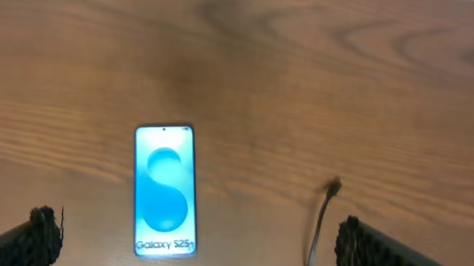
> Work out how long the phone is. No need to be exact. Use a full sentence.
The overall length of the phone works out to 6 inches.
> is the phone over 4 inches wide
Nope
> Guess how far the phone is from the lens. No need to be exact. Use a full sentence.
Seen from the camera, the phone lies at a depth of 14 inches.
